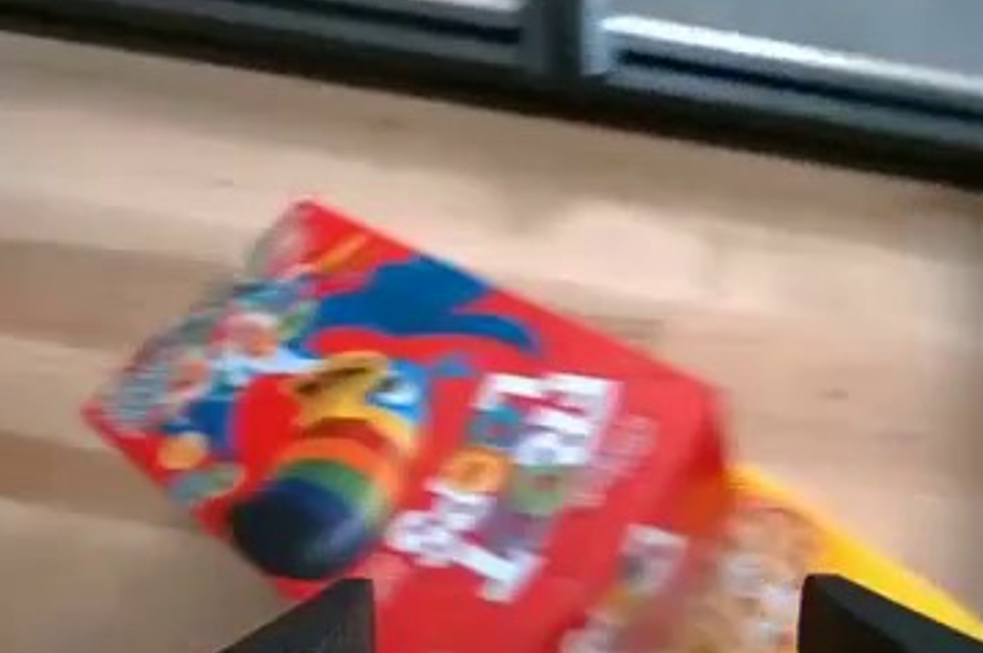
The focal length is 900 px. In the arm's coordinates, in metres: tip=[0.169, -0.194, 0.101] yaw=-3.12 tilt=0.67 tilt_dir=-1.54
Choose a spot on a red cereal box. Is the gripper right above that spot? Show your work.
Red cereal box: at (415, 525)
Spot straight below the gripper: (582, 649)
Gap right in the image: about -0.030 m
Gap up in the image: about 0.022 m
Image right, in the arm's axes = (cos(yaw), sin(yaw)) = (cos(-3.12), sin(-3.12)) = (-1.000, -0.022)
Image up, in the arm's axes = (-sin(yaw), cos(yaw)) = (0.022, -1.000)
Move = gap right * image right + gap up * image up = -0.030 * (-1.000, -0.022) + 0.022 * (0.022, -1.000) = (0.030, -0.021) m
Goal = tip + move = (0.169, -0.194) + (0.030, -0.021) = (0.199, -0.215) m
Length of the move = sqrt(0.030^2 + (-0.021)^2) = 0.037 m
Lined up (within 0.02 m)? 0.037 >= 0.02, so no
